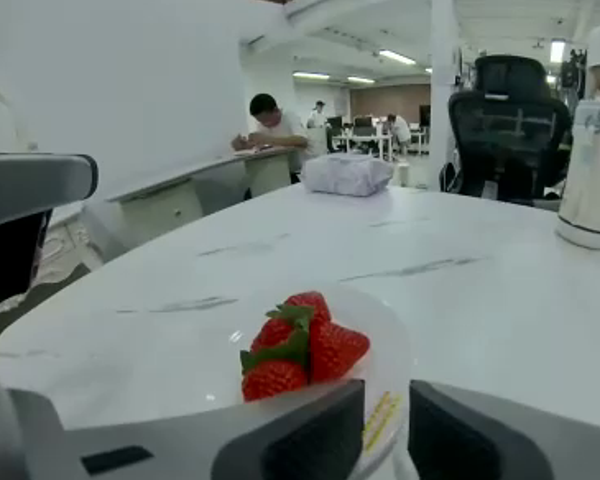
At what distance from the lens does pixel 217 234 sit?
41.2cm

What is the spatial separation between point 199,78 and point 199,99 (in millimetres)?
153

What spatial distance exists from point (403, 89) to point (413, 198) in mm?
5799

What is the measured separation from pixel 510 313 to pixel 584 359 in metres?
0.066

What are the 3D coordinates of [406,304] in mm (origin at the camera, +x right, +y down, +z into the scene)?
(83, 52, 180)

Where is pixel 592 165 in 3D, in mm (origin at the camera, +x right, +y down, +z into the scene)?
(318, -100, 149)

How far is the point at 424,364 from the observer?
12.7 centimetres

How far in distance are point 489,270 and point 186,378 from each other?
0.901ft

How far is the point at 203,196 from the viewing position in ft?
6.054

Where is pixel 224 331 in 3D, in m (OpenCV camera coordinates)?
(-0.063, 0.071, 0.199)

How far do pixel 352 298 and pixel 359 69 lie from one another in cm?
638.1

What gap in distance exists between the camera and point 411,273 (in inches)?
8.55

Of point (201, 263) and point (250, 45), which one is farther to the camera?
point (250, 45)

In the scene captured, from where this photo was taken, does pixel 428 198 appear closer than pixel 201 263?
No

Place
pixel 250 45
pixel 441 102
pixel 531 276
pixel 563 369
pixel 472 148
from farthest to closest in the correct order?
pixel 250 45, pixel 441 102, pixel 472 148, pixel 531 276, pixel 563 369

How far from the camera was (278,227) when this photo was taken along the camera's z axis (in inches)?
15.26

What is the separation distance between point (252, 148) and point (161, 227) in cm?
77.9

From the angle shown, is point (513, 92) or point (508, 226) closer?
point (508, 226)

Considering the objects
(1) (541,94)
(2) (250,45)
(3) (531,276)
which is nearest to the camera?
(3) (531,276)

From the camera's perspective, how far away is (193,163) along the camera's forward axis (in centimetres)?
171.0

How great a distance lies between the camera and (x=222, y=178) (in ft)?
6.307

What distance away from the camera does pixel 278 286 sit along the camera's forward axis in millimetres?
241

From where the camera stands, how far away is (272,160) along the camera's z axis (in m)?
1.703
